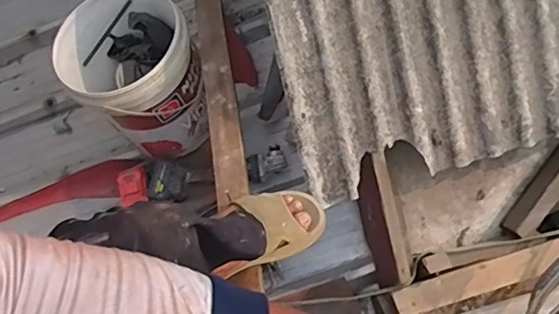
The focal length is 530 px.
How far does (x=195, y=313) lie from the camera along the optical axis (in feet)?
1.118

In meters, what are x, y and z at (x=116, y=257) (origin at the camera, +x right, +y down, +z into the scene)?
(-0.111, 0.068, 0.356)

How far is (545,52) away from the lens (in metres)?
1.105

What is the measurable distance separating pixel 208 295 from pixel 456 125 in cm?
84.1

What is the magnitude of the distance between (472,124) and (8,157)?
1.250 m

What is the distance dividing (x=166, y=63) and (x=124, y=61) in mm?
291

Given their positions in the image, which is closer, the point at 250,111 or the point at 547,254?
the point at 547,254

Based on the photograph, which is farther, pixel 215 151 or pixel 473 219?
pixel 473 219

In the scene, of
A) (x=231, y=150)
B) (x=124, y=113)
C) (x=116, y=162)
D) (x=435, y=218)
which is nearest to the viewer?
(x=231, y=150)

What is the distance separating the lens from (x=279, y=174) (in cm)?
142.5

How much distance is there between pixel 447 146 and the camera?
1091 mm

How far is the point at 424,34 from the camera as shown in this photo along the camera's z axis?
103.7 centimetres

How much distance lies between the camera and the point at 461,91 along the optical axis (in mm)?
1077

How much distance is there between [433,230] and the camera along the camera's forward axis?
1294mm

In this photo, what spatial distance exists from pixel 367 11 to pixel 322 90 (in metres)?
0.168

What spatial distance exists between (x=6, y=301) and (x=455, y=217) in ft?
3.796

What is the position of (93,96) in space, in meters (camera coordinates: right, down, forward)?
(-0.396, -0.129, 1.108)

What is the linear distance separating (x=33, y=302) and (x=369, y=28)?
82.7cm

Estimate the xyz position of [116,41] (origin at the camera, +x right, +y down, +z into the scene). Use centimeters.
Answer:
(-41.3, -29.4, 132.2)

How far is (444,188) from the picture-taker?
1291mm

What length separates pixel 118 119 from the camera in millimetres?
1204

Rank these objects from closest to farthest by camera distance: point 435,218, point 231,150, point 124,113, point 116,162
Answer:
point 231,150 < point 124,113 < point 435,218 < point 116,162

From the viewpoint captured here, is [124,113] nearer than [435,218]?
Yes
